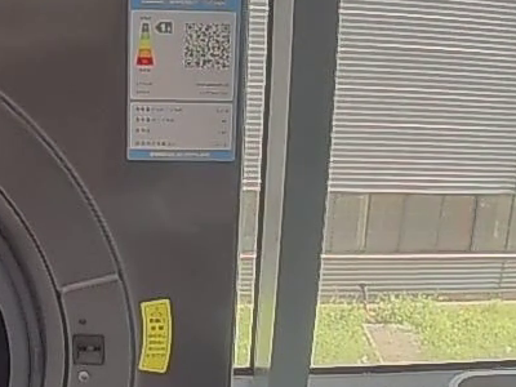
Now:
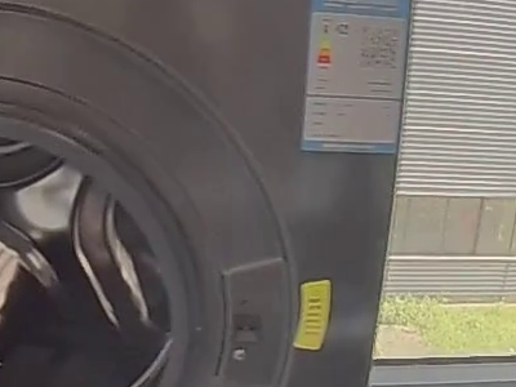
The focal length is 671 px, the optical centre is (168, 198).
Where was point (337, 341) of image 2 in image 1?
[185, 362]
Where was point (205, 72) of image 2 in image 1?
[20, 80]
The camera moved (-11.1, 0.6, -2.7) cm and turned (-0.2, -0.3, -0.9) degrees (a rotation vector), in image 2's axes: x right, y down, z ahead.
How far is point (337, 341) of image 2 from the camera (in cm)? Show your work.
Match in image 1: (185, 362)
Lens distortion: small
Without the rotation = (185, 362) rotated by (0.2, 0.3, 0.9) degrees = (186, 360)
Shift in x = 186 - 337 = -151 px
Pixels from centre = 186 - 168 = 18 px
Depth = (focal length × move right - pixels from centre × move ahead) / shift = (671 × (-11.1) - 18 × (-2.7)) / (-151) = (-7448.1 - (-48.6)) / (-151) = -7399.5 / (-151) = 49.0 cm
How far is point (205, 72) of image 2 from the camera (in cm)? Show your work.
Match in image 1: (20, 80)
Lens distortion: small
Without the rotation = (20, 80) rotated by (0.2, 0.3, 0.9) degrees = (25, 75)
Shift in x = 25 - 205 = -180 px
Pixels from centre = 25 - 168 = -143 px
Depth = (focal length × move right - pixels from centre × move ahead) / shift = (671 × (-11.1) - (-143) × (-2.7)) / (-180) = (-7448.1 - 386.1) / (-180) = -7834.2 / (-180) = 43.5 cm
